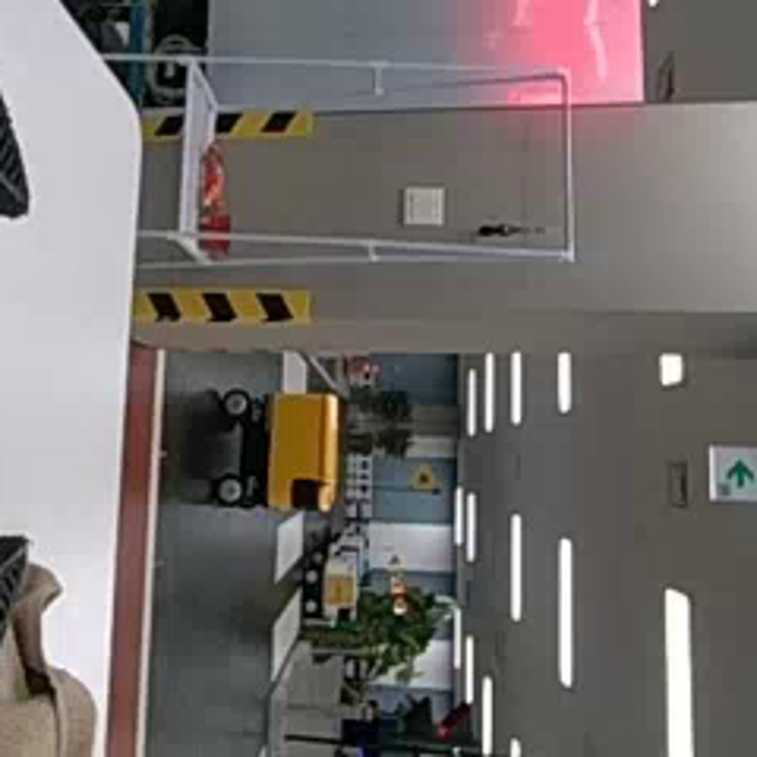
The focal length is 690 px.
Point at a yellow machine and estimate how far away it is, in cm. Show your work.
Pixel: (285, 481)
Opposite edges: (276, 506), (280, 395)
Apparent size = √((280 − 276)² + (506 − 395)²) = 111 px
Physical size ≈ 68.2 cm
Depth = focal length × physical size / apparent size = 690 × 68.2 / 111 = 423.9 cm
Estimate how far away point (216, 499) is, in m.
4.31
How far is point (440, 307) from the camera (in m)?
2.18
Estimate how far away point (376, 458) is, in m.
10.90
